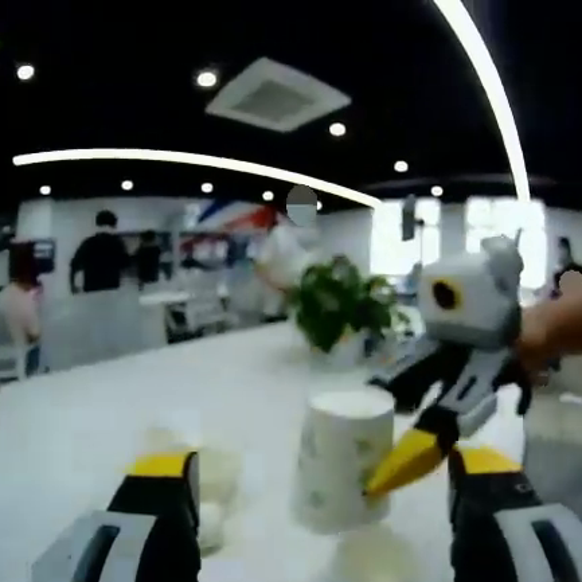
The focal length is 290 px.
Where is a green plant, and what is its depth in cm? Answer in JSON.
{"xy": [335, 303], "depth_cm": 75.6}
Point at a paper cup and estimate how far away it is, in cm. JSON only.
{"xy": [347, 433], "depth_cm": 14.0}
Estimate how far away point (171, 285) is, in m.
4.685
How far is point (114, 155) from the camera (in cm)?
231.0
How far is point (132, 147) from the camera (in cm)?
276.3
